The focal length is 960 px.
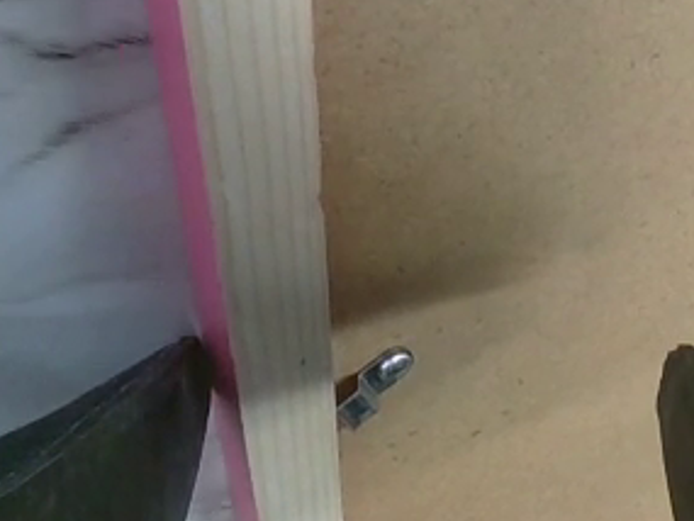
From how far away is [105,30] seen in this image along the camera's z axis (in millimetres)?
119

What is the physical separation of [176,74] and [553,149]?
6.6 centimetres

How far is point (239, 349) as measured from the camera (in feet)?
0.45

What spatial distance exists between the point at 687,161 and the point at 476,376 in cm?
5.6

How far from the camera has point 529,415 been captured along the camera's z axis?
192 millimetres

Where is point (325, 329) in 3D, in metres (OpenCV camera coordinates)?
(-0.003, 0.010, 0.141)

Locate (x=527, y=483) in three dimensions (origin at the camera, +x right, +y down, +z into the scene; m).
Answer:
(0.040, 0.049, 0.206)

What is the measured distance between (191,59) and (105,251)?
0.128 feet

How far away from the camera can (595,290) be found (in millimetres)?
179

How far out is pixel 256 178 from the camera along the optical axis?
12.1 cm

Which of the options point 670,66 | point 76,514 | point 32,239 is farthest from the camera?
point 670,66

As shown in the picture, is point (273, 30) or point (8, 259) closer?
point (273, 30)

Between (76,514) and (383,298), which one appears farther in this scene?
(383,298)

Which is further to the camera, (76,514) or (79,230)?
(79,230)

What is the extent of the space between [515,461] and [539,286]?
47mm

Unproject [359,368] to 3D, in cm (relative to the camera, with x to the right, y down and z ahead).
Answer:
(0.2, 1.8, 16.3)

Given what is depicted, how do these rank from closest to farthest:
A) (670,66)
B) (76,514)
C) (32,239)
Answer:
(76,514), (32,239), (670,66)

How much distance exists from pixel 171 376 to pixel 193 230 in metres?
0.02

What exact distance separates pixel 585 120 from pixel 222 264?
65mm

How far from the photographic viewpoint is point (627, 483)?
0.740 ft

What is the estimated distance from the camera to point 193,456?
14.4 cm

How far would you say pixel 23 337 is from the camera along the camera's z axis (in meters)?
0.14

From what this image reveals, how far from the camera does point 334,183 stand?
0.14 m
